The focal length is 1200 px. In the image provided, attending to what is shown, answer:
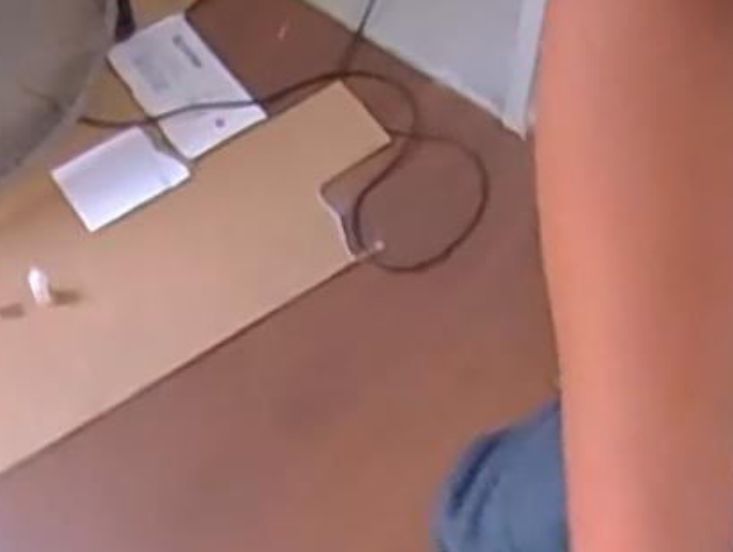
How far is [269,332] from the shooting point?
1.657m

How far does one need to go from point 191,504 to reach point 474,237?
54.9cm

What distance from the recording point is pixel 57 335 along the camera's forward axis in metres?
1.647

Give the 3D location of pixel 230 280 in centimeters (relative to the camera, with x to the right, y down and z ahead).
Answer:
(-19.5, 0.6, 171.5)

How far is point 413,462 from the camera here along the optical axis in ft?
5.200

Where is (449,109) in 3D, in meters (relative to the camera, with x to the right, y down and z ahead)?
(0.127, -0.259, 1.880)

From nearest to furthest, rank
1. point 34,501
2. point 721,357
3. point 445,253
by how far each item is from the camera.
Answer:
point 721,357 → point 34,501 → point 445,253

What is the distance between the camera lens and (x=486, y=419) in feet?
5.381

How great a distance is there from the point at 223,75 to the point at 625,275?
154.6 cm

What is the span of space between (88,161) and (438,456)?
678 mm

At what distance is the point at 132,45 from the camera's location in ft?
6.253

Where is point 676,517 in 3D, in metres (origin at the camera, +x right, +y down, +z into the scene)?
(0.096, 0.075, 0.395)

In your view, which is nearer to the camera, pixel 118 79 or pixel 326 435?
pixel 326 435

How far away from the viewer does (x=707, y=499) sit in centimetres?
40.0

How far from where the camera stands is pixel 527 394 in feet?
5.420

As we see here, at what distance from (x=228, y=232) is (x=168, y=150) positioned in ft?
0.558

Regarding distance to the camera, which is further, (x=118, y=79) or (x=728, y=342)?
(x=118, y=79)

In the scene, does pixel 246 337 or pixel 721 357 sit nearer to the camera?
pixel 721 357

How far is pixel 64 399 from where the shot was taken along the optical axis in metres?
1.605

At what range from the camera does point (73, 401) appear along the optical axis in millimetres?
1606

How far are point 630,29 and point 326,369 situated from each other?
125.6 centimetres

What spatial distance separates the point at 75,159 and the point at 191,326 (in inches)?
12.93

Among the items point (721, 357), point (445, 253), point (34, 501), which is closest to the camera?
point (721, 357)
